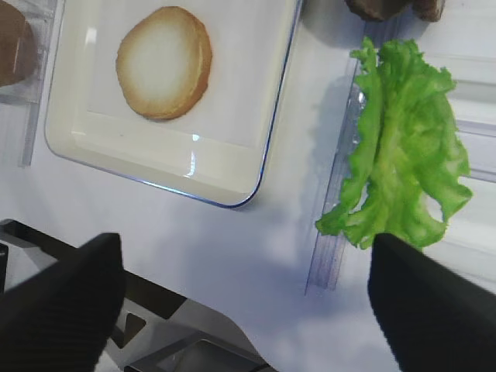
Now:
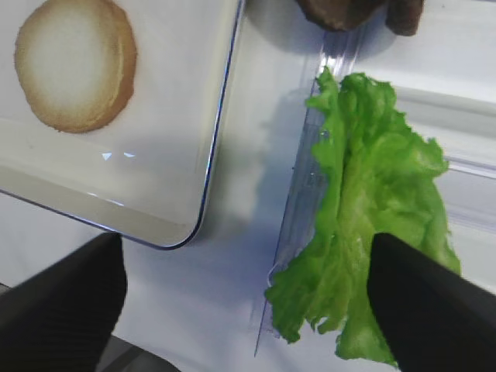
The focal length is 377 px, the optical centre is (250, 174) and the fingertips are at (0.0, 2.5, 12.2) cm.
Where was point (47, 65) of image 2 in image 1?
[142, 67]
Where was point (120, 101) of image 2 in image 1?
[197, 92]
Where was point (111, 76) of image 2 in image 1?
[192, 72]
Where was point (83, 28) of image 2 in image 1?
[171, 37]
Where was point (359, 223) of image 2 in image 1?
[393, 156]
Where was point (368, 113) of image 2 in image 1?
[399, 67]
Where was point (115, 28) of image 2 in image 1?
[197, 35]
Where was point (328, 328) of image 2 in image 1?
[368, 244]
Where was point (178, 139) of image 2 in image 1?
[243, 120]
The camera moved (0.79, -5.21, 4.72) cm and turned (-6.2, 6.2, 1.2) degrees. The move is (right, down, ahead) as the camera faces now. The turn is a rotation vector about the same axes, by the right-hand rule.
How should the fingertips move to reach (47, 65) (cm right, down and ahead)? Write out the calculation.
Match in image 1: (142, 67)
Lens distortion: small
With the camera's turn undone = (142, 67) rotated by (6.2, -6.2, -1.2) degrees = (88, 19)
Disparity in y = 19 − 65 = -46 px
Pixels from centre = 19 − 174 = -155 px
Depth = (focal length × move down − pixels from centre × move ahead) ÷ disparity = (377 × (-5.21) − (-155) × 4.72) ÷ (-46) = (-1964.17 − (-731.6)) ÷ (-46) = -1232.57 ÷ (-46) = 26.8 cm
Right of the camera ≈ -14.3 cm
Down from the camera ≈ -7.6 cm
From the fingertips = (right, down, depth) − fingertips = (-14.3, -7.6, 26.8) − (0.0, 2.5, 12.2) = (-14.3, -10.1, 14.6) cm
Is that point where the fingertips would close? no
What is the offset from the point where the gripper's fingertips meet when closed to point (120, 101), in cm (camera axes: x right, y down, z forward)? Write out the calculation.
Match in image 1: (197, 92)
Lens distortion: small
With the camera's turn undone = (197, 92) rotated by (6.2, -6.2, -1.2) degrees = (150, 47)
Disparity in y = 47 − 101 = -54 px
Pixels from centre = 47 − 174 = -127 px
Depth = (focal length × move down − pixels from centre × move ahead) ÷ disparity = (377 × (-5.21) − (-127) × 4.72) ÷ (-54) = (-1964.17 − (-599.44)) ÷ (-54) = -1364.73 ÷ (-54) = 25.3 cm
Right of the camera = (x − centre x) × depth ÷ focal length = (120 − 250) × 25.3 ÷ 377 = -8.7 cm
Down from the camera = (y − centre y) × depth ÷ focal length = (101 − 174) × 25.3 ÷ 377 = -4.9 cm
From the fingertips = (right, down, depth) − fingertips = (-8.7, -4.9, 25.3) − (0.0, 2.5, 12.2) = (-8.7, -7.4, 13.1) cm
Is that point where the fingertips would close? no
